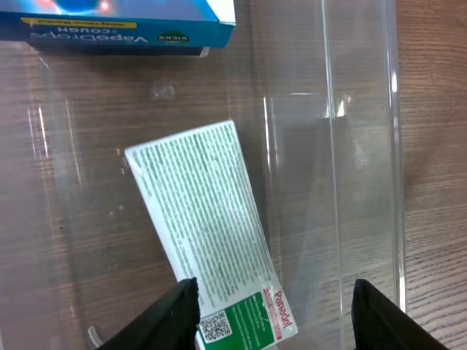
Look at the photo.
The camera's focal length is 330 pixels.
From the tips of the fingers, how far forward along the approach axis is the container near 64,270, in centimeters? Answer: 5.3 centimeters
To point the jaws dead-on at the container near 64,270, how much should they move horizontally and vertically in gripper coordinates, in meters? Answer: Left 0.105 meters; down 0.038 meters
